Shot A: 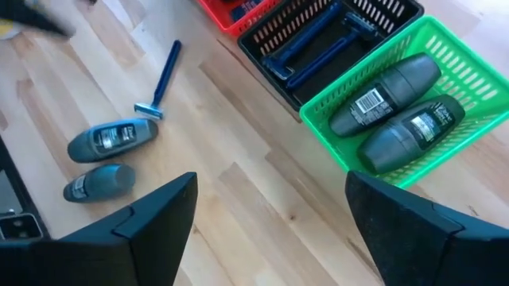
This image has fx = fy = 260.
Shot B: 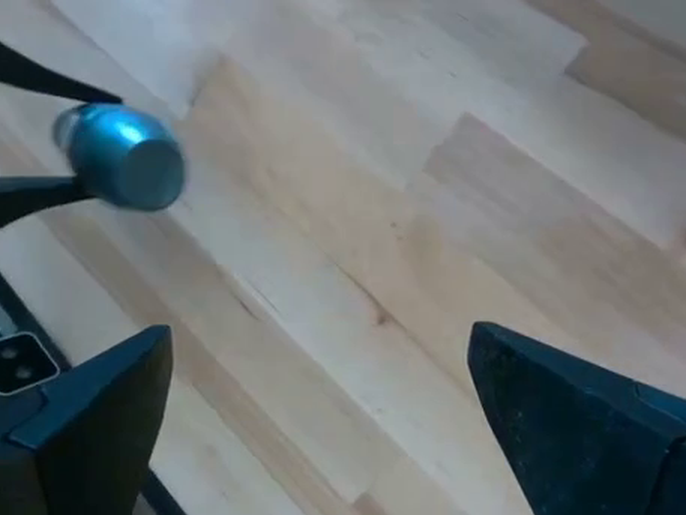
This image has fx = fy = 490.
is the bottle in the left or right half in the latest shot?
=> left
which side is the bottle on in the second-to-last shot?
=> right
